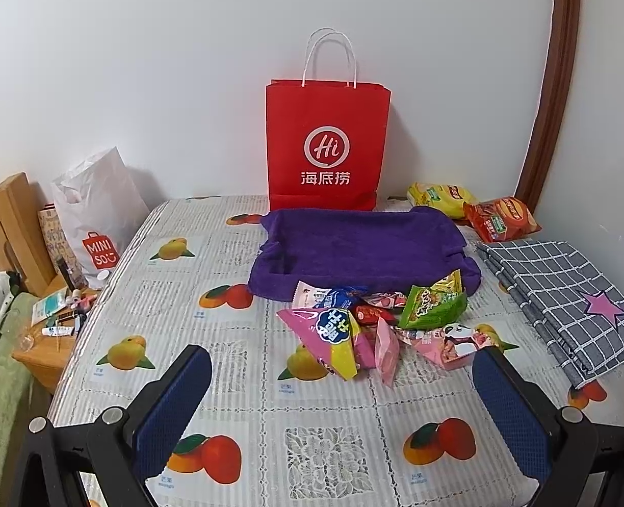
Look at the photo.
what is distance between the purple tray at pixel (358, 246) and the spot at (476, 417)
The distance from the purple tray at pixel (358, 246) to the spot at (476, 417) is 0.354 m.

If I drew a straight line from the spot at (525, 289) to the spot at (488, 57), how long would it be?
Going straight from the spot at (525, 289) to the spot at (488, 57) covers 0.545 m.

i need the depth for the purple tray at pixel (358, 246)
The distance between the lens and the purple tray at pixel (358, 246) is 0.559 m.

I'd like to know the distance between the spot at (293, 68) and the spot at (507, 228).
The distance from the spot at (293, 68) to the spot at (507, 228) is 0.564 m.

